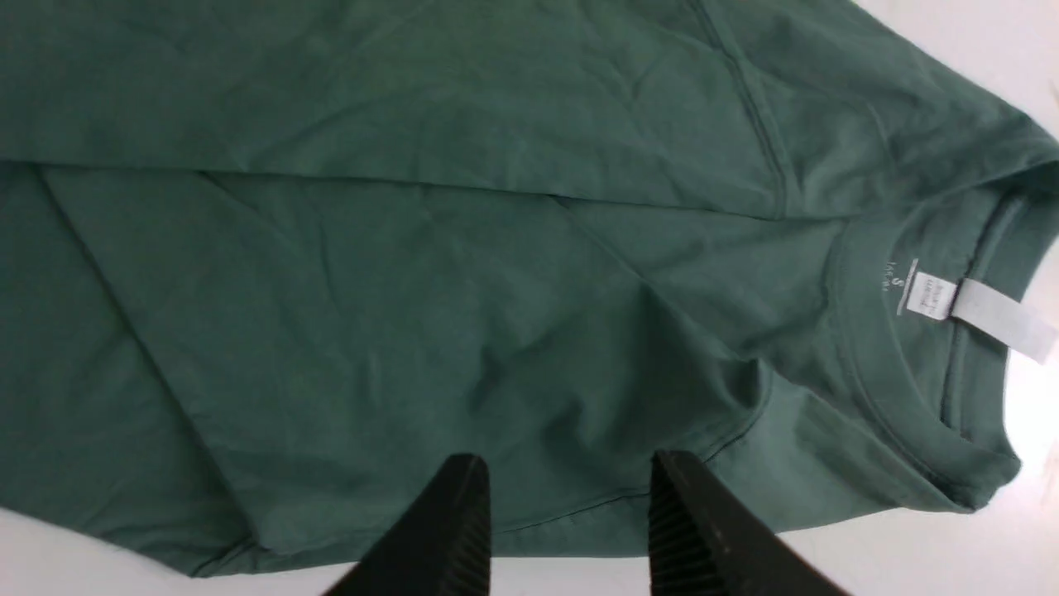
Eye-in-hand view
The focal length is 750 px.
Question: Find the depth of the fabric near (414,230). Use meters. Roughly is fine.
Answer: It's roughly 0.35 meters from the lens.

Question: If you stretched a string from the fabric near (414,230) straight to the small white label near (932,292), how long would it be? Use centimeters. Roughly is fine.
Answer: Approximately 25 centimeters.

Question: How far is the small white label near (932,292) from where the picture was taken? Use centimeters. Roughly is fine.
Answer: About 37 centimeters from the camera.

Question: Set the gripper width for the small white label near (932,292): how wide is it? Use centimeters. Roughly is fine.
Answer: 2 centimeters

